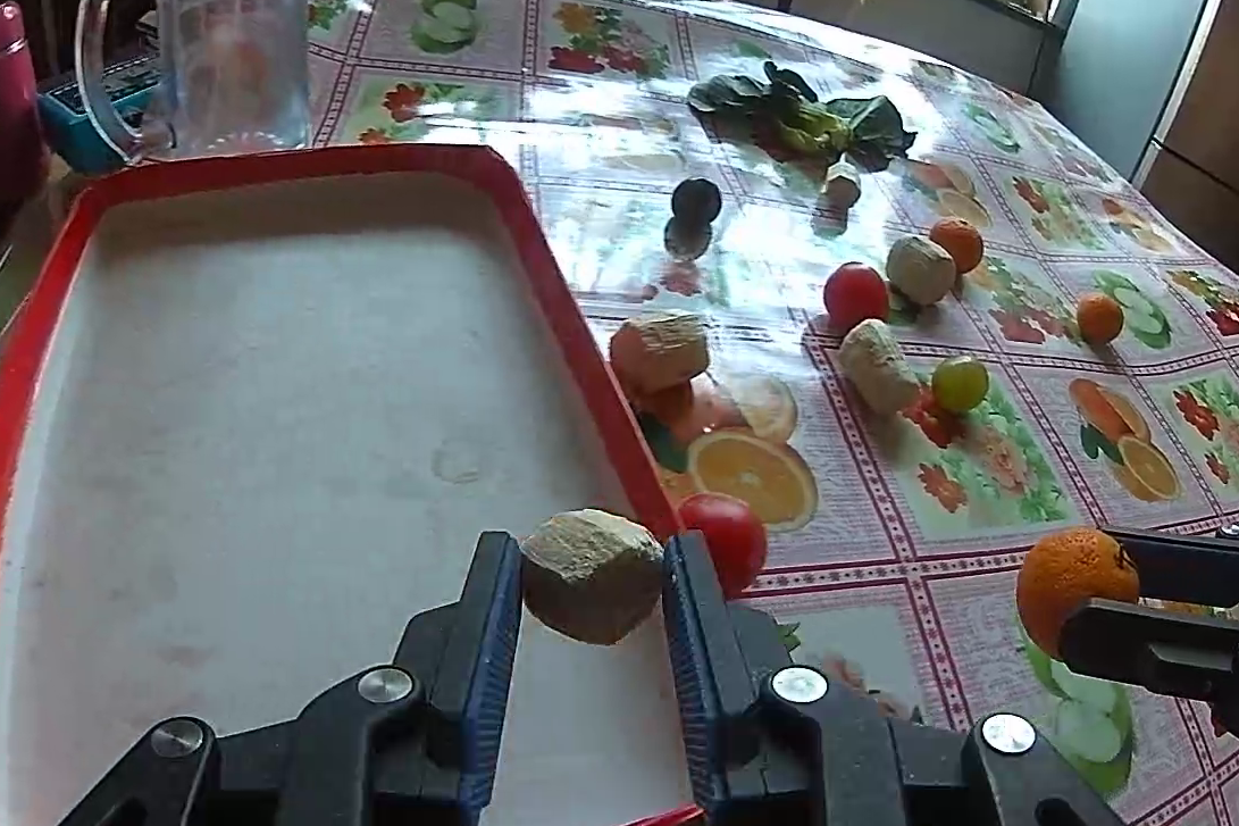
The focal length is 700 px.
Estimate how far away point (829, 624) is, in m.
0.201
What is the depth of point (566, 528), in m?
0.125
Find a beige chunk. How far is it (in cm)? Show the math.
Position in the image: (593, 575)
Opposite edges: (592, 509), (592, 644)
Span in the image = 644 − 509 = 135 px
Real span ≈ 2.5 cm
Distance = focal length × real span ÷ span in the image = 700 × 2.5 ÷ 135 = 13.0 cm
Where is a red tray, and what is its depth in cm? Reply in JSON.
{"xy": [6, 422], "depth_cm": 17.6}
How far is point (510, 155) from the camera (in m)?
0.391
